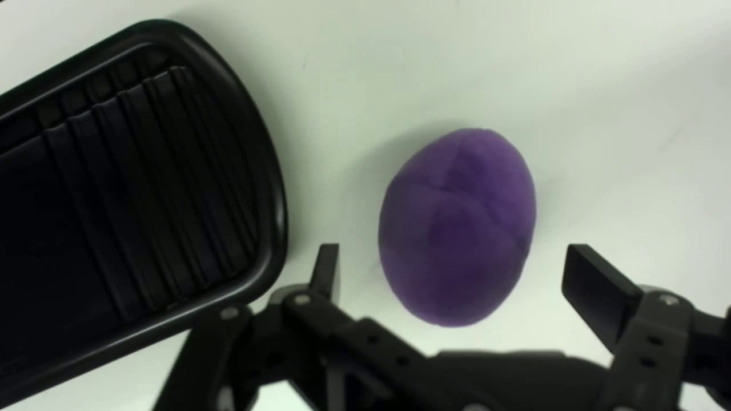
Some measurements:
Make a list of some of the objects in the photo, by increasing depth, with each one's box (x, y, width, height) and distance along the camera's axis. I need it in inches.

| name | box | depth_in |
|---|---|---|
| purple plush ball | [379, 129, 157, 198] | 6.5 |
| black plastic tray | [0, 21, 287, 387] | 9.5 |

